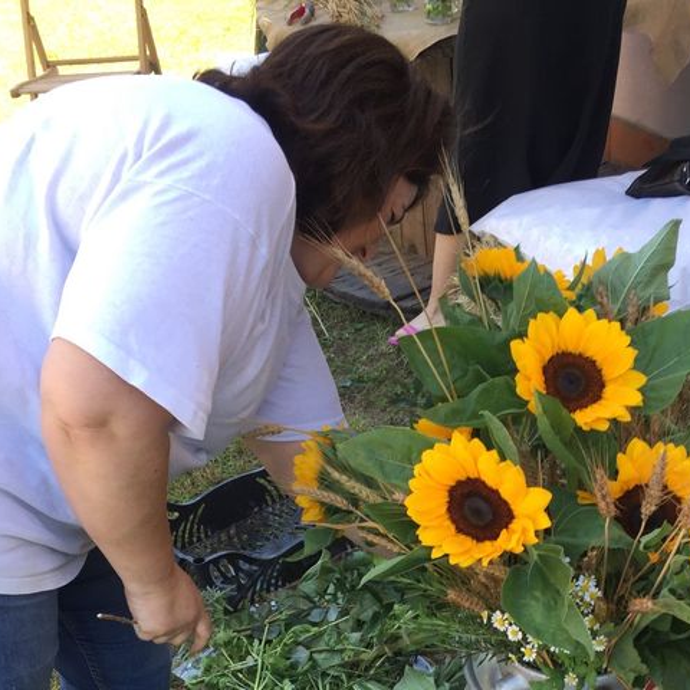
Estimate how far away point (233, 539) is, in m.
1.926
